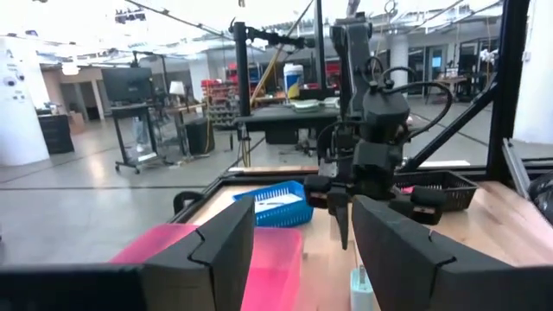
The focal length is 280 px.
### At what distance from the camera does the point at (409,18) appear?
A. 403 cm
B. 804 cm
A. 403 cm

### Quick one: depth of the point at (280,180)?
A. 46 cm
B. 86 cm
B. 86 cm

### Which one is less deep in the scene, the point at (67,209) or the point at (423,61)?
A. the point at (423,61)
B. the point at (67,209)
B. the point at (67,209)

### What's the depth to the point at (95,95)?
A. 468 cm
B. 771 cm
A. 468 cm

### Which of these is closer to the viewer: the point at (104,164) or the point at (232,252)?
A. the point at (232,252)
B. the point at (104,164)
A. the point at (232,252)

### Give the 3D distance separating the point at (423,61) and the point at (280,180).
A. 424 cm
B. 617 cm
A. 424 cm

